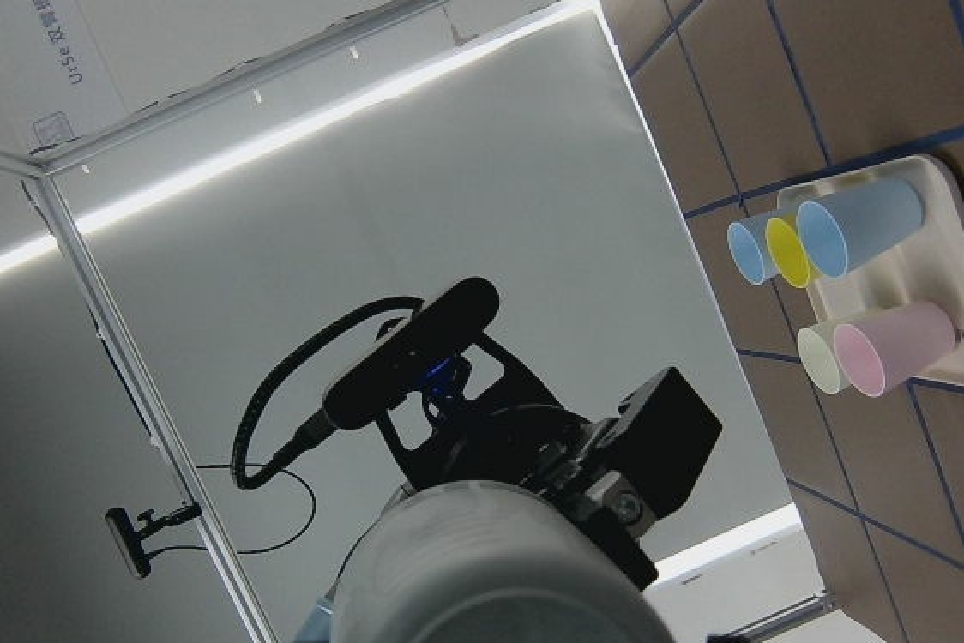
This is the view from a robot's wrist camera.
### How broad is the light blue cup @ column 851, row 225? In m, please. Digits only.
0.06

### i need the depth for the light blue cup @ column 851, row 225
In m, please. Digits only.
0.70

